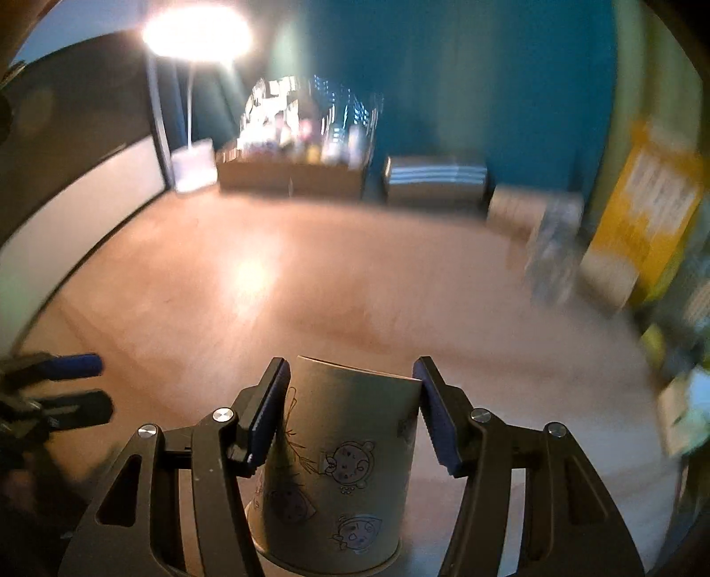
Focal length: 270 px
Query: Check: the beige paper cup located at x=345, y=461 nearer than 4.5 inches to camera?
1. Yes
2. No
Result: 1
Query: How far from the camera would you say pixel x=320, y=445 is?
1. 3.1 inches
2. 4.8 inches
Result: 1
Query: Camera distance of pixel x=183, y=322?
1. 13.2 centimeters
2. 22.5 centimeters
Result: 2
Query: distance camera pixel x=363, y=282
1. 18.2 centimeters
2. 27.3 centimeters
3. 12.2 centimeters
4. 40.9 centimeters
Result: 2
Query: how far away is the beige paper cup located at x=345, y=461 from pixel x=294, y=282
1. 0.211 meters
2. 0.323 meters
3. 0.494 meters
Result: 1
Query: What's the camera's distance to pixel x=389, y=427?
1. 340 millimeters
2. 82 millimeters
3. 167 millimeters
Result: 2
